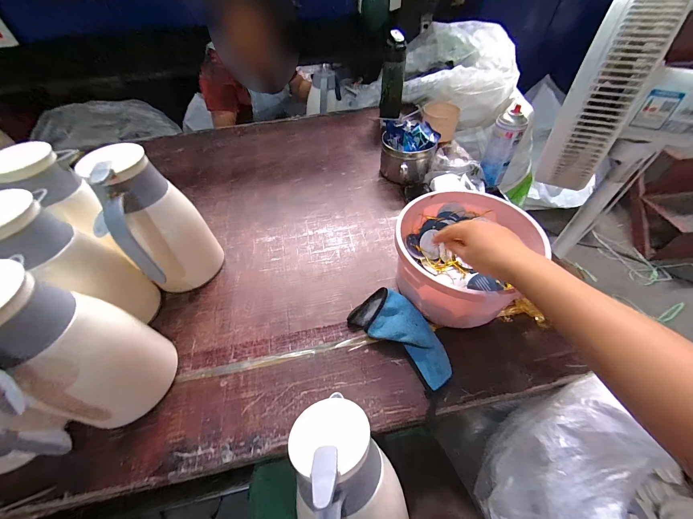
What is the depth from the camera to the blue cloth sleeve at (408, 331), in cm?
47.0
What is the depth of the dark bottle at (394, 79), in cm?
90.9
